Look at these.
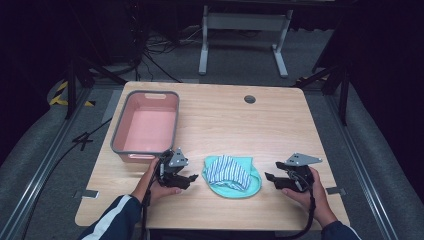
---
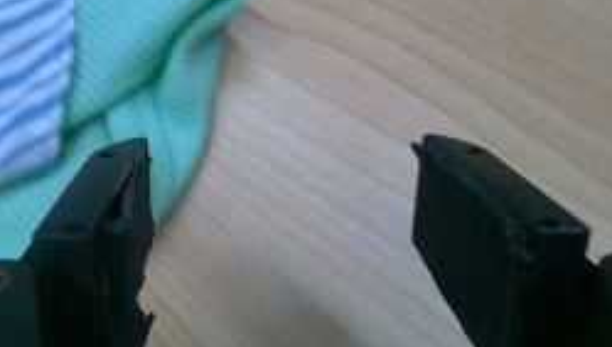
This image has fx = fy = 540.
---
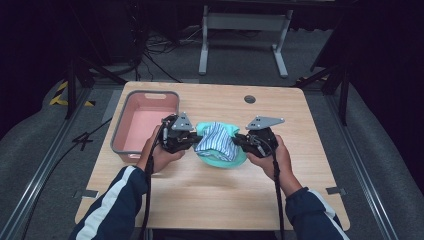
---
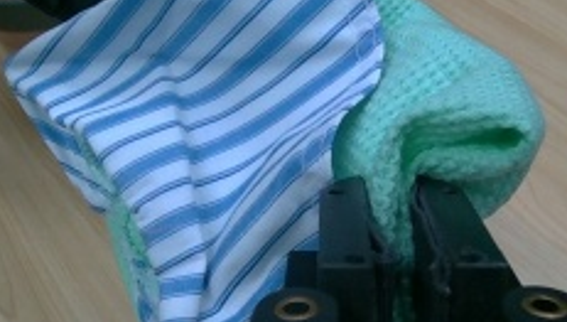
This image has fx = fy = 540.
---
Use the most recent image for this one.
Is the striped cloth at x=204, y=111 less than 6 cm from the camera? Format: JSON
{"result": false}
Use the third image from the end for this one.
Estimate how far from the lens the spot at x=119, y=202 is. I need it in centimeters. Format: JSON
{"result_cm": 7.9}
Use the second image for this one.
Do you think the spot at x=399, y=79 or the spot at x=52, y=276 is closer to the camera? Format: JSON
{"result": "spot at x=52, y=276"}
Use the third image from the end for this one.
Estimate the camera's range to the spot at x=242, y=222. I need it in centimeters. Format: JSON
{"result_cm": 14.6}
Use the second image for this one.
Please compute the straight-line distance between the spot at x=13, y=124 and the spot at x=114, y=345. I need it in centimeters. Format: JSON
{"result_cm": 8.9}
